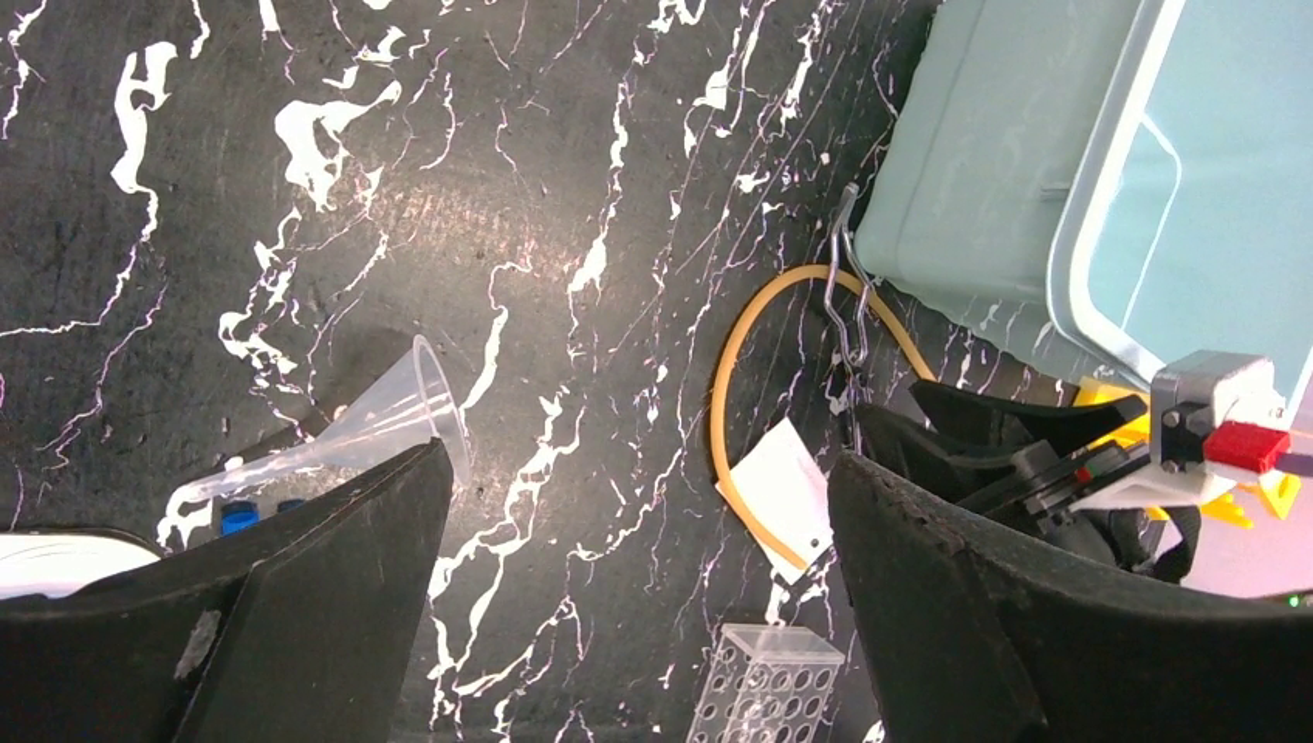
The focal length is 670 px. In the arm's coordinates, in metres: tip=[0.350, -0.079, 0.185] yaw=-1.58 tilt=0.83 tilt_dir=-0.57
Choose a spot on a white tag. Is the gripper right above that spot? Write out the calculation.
White tag: pixel (778, 472)
Spot straight below the gripper: (444, 348)
Offset right in the image ≈ 0.189 m
Offset up in the image ≈ -0.088 m
Image right, in the arm's axes = (cos(yaw), sin(yaw)) = (cos(-1.58), sin(-1.58)) = (-0.009, -1.000)
Image up, in the arm's axes = (-sin(yaw), cos(yaw)) = (1.000, -0.009)
Move = offset right × image right + offset up × image up = 0.189 × (-0.009, -1.000) + (-0.088) × (1.000, -0.009) = (-0.090, -0.188) m
Goal = tip + move = (0.350, -0.079) + (-0.090, -0.188) = (0.260, -0.267) m
Distance to move = √((-0.090)² + (-0.188)²) = 0.208 m
Lined up (within 0.02 m)? 0.208 ≥ 0.02, so no
